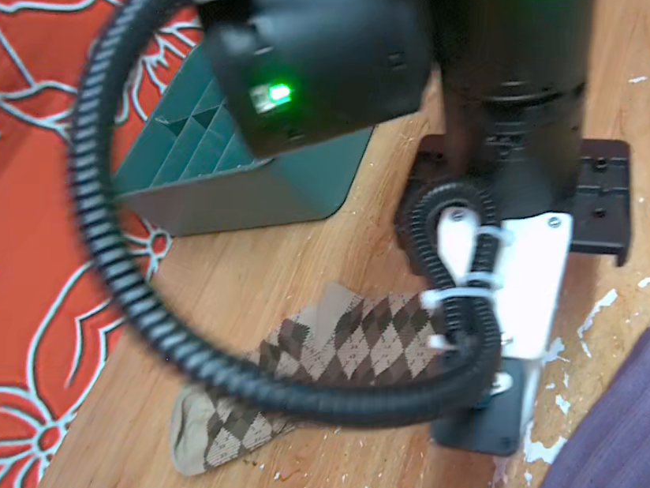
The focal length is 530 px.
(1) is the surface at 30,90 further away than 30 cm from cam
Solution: Yep.
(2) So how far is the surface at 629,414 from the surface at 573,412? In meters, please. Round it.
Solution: 0.03 m.
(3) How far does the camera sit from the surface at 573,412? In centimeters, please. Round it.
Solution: 25 cm.
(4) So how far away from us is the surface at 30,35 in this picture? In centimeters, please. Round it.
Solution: 64 cm.
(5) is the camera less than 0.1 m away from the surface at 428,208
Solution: Nope.
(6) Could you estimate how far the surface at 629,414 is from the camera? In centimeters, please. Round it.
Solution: 22 cm.
